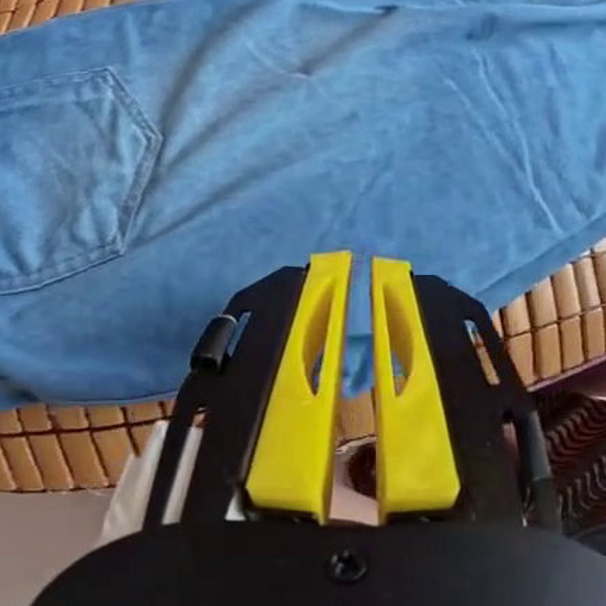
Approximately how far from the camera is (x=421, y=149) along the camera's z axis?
0.256 metres

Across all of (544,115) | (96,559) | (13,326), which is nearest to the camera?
(96,559)

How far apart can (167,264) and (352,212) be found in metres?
0.120

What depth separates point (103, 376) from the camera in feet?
0.755

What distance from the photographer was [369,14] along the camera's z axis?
25.7 cm

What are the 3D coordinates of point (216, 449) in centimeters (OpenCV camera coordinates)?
(-1.7, 2.7, 7.2)

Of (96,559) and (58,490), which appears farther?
(58,490)

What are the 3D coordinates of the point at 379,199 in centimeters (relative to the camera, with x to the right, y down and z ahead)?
(5.0, -6.8, 25.2)

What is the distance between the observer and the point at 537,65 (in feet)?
0.896

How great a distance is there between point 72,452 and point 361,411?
0.644ft

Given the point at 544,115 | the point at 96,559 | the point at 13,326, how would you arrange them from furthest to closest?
the point at 544,115 > the point at 13,326 > the point at 96,559

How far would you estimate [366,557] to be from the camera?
0.051m

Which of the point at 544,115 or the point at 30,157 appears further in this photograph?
the point at 544,115

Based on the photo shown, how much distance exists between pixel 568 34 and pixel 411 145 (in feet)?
0.828

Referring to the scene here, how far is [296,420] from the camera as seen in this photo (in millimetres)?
76

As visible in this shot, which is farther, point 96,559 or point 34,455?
point 34,455

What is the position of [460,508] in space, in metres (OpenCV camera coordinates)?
(0.026, 0.036, 0.060)

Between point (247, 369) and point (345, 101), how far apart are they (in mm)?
227

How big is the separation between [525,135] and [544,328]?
15.8 centimetres

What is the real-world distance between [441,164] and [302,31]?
146 mm

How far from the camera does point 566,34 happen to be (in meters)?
0.281

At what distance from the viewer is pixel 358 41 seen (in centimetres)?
25.3

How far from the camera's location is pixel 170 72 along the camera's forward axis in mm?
237
